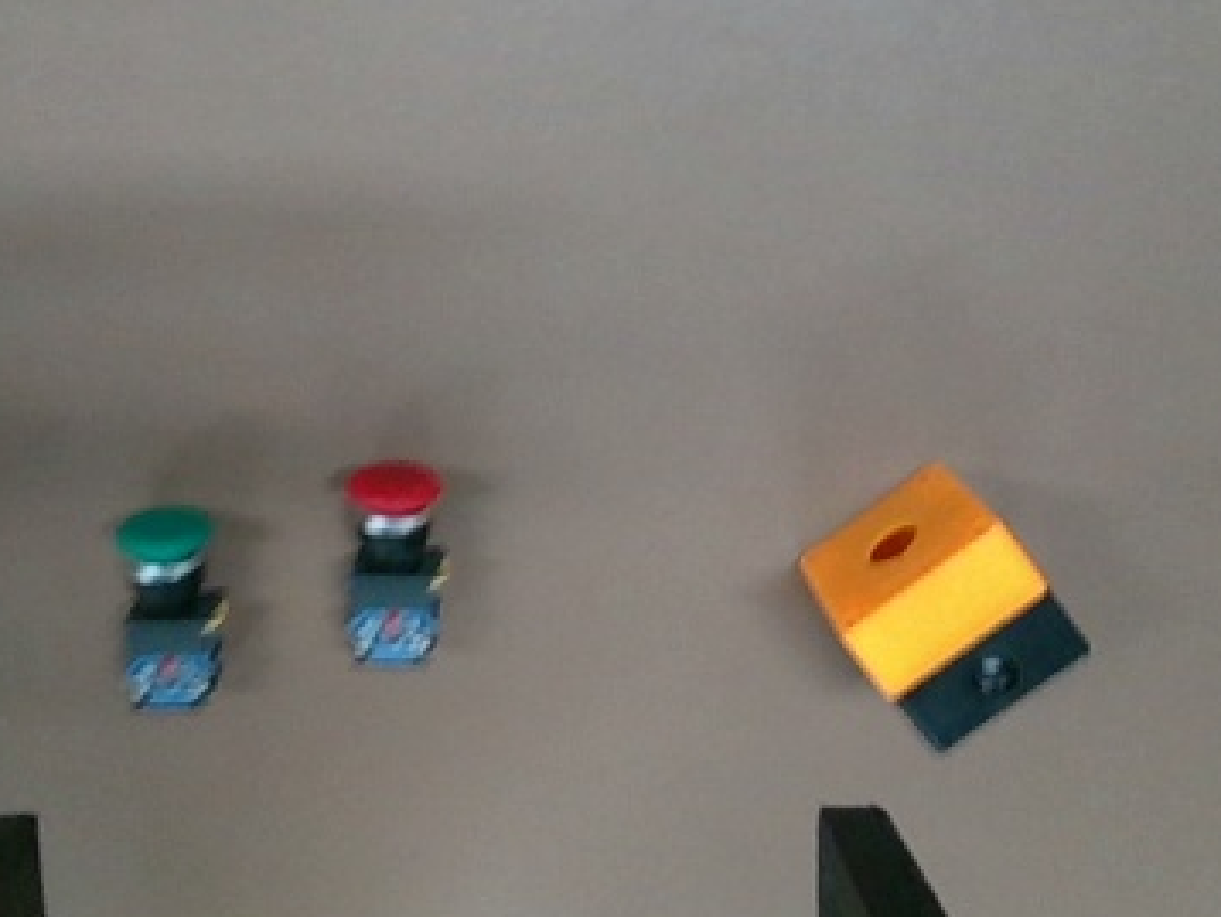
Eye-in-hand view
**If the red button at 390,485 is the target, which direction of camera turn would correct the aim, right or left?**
left

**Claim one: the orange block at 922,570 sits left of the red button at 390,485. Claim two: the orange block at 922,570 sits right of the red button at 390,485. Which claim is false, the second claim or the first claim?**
the first claim

